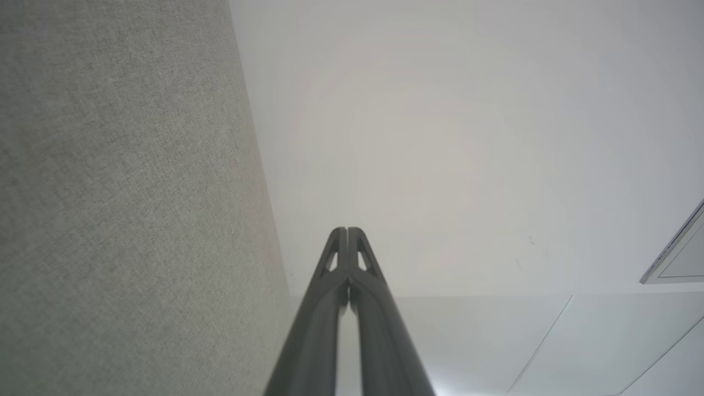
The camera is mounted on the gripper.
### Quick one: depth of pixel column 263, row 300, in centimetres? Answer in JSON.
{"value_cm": 38.3}

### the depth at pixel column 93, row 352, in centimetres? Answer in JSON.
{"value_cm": 13.5}

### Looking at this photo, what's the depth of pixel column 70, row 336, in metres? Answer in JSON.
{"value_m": 0.124}

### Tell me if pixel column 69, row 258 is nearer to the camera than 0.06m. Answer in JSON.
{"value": false}

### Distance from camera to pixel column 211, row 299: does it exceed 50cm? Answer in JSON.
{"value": false}

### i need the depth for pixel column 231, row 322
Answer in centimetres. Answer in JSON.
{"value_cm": 27.9}

